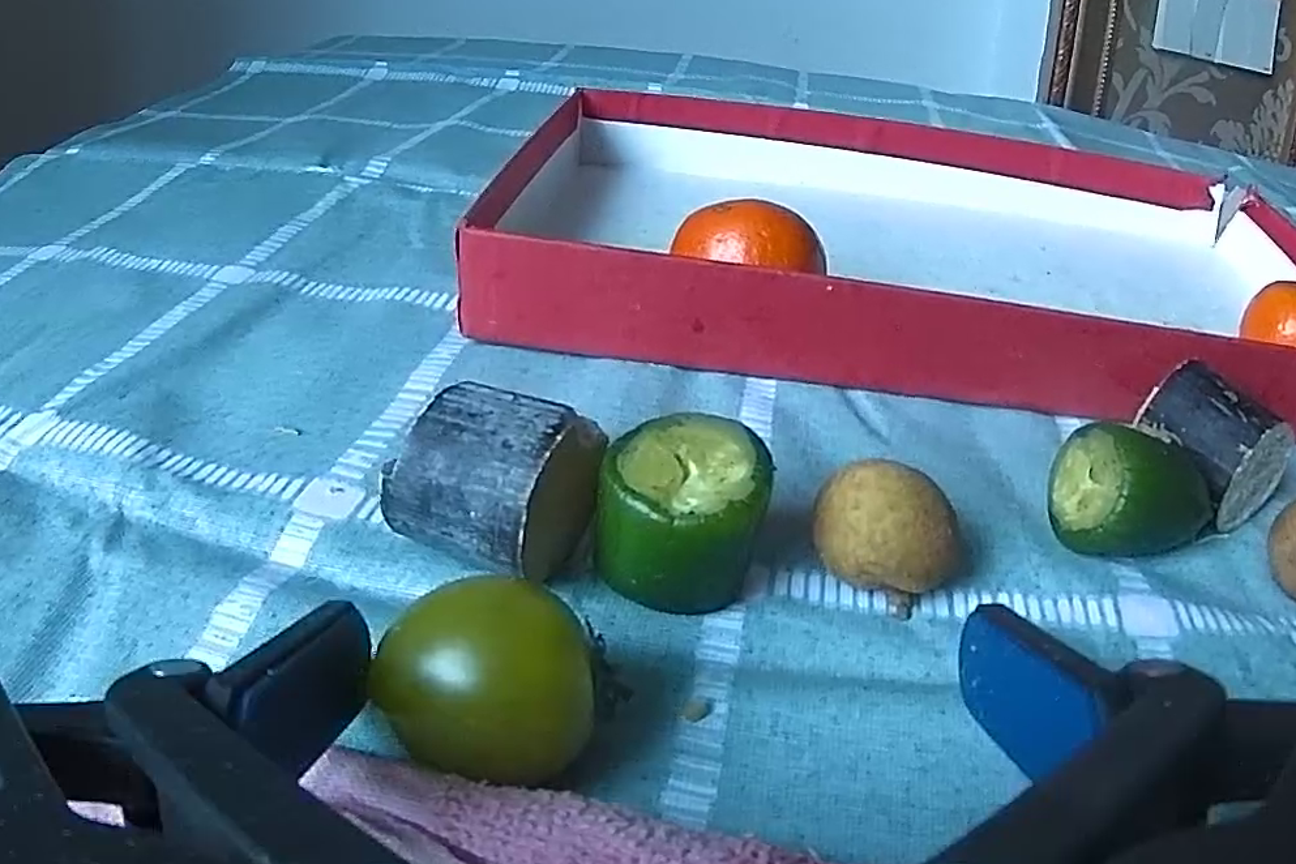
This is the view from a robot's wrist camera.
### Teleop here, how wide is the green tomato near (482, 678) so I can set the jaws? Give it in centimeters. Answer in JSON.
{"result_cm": 3.3}

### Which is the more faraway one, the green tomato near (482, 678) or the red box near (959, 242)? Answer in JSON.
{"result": "red box"}

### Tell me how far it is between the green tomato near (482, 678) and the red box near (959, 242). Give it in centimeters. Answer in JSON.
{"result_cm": 30.5}

